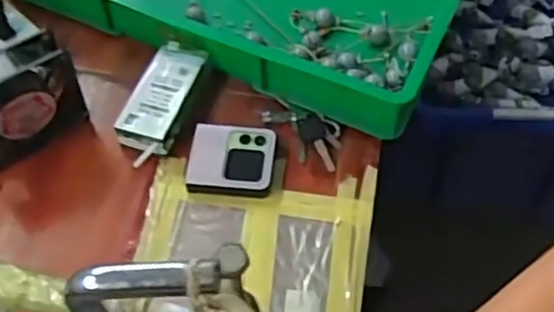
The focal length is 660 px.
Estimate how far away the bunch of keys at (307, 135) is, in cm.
71.9
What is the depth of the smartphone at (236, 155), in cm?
68.4
